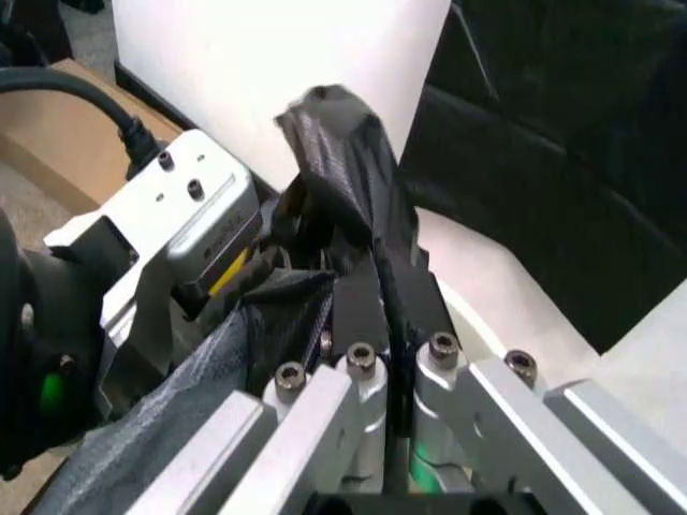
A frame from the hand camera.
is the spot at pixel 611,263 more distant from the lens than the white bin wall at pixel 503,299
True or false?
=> false
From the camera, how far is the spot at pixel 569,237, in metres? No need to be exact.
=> approximately 0.39 m
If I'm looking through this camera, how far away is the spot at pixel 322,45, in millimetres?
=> approximately 479 mm
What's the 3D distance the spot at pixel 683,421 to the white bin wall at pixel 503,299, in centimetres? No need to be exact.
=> approximately 23 cm
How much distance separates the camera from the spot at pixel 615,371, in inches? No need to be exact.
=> approximately 17 in
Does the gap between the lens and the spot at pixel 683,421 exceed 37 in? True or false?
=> false
